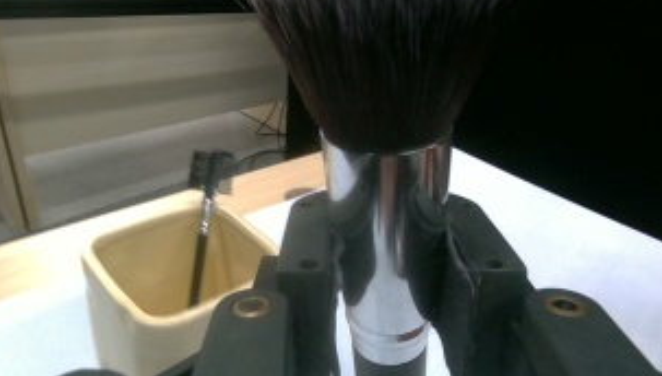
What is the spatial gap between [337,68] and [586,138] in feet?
3.531

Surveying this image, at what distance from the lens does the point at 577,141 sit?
3.314ft

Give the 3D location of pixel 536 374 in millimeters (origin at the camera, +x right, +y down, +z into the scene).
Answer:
(30, 27, 68)

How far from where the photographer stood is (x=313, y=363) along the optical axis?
0.078 metres

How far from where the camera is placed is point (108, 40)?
4.525ft

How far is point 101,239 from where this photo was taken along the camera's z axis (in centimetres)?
23.4

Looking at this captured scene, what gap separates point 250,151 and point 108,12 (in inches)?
45.35

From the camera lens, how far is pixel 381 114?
71 mm

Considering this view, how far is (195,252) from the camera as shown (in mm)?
264

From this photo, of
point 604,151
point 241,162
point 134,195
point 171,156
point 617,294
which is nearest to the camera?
point 617,294

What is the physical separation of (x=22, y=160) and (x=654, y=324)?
1498 mm

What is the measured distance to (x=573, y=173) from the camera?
1.036 metres

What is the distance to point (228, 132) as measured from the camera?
1970 millimetres

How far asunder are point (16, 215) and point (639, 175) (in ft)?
5.265

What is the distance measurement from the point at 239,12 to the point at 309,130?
0.462m

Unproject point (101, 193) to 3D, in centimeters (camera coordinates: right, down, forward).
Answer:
(-80.0, 2.0, 166.0)

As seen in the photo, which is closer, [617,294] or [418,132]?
[418,132]

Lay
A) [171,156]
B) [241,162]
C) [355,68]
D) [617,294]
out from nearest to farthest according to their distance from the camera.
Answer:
[355,68] < [617,294] < [171,156] < [241,162]

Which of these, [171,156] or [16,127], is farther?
[171,156]

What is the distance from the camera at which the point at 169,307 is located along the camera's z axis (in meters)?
0.282

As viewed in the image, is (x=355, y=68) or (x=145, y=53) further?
(x=145, y=53)

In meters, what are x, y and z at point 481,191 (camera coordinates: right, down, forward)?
(0.181, 0.004, 0.567)

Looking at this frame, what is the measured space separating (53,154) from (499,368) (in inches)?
65.70
